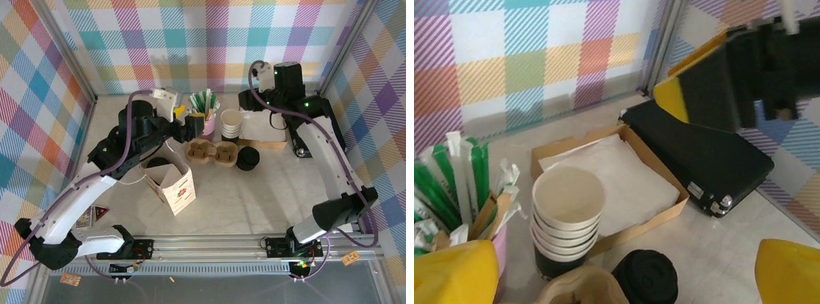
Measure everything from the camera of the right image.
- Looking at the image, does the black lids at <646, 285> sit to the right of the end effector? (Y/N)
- Y
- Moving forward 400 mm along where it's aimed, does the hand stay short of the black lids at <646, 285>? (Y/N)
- N
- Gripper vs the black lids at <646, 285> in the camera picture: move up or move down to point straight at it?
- Shift down.
